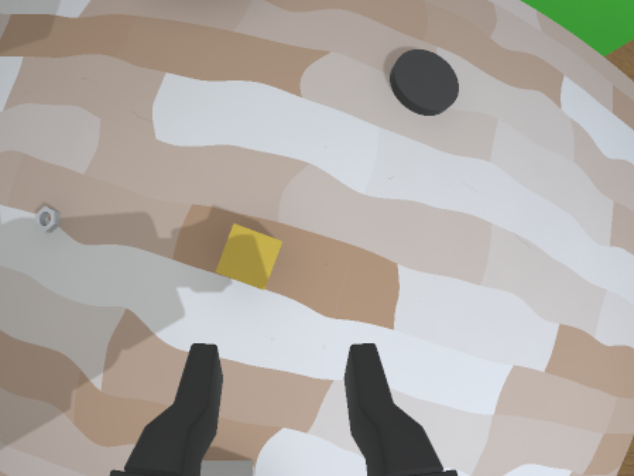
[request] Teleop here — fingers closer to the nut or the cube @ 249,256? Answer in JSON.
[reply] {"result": "cube"}
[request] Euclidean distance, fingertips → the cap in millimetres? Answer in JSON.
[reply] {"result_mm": 216}
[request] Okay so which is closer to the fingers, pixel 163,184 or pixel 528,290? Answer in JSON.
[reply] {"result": "pixel 163,184"}
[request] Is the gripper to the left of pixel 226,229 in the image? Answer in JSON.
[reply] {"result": false}
